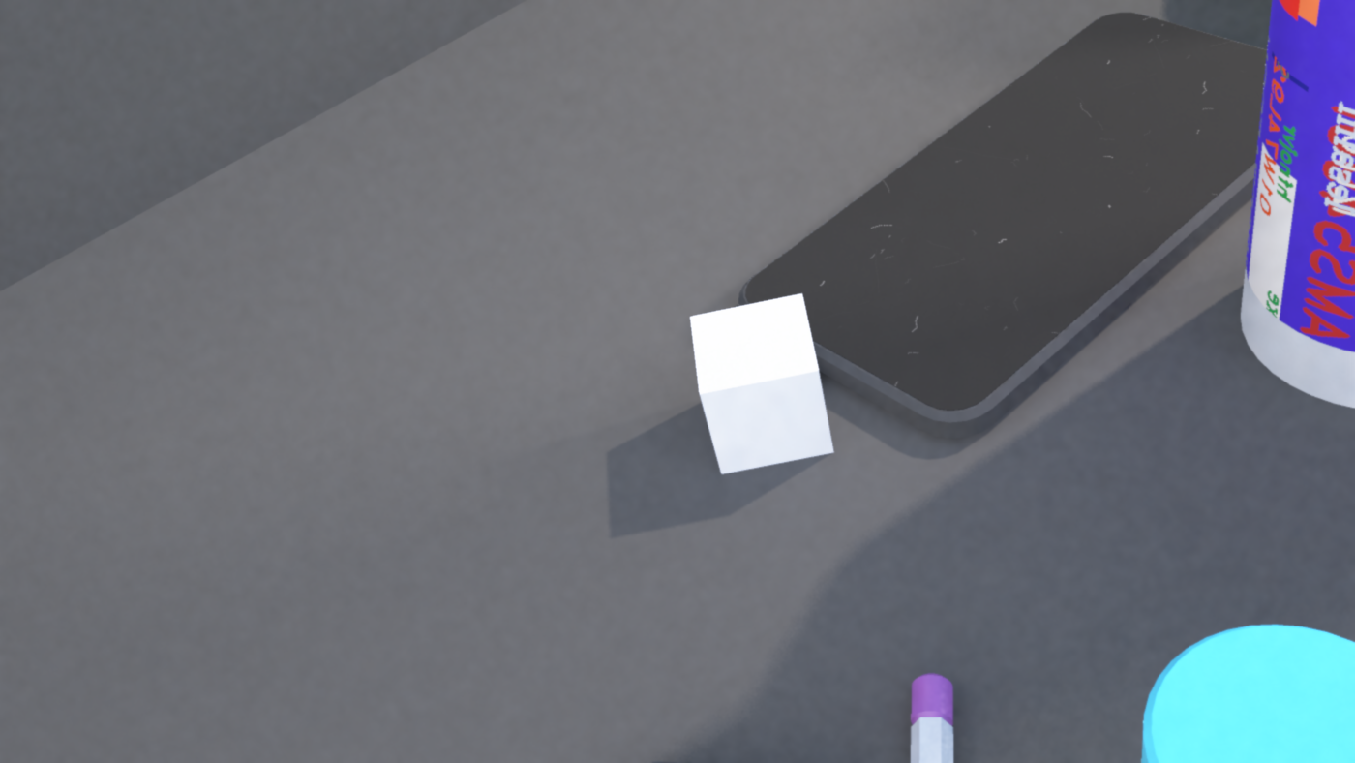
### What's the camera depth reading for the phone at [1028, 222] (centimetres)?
~32.5 centimetres

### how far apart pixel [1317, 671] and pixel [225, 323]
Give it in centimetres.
~29.6 centimetres

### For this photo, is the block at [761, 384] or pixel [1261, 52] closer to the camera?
The block at [761, 384]

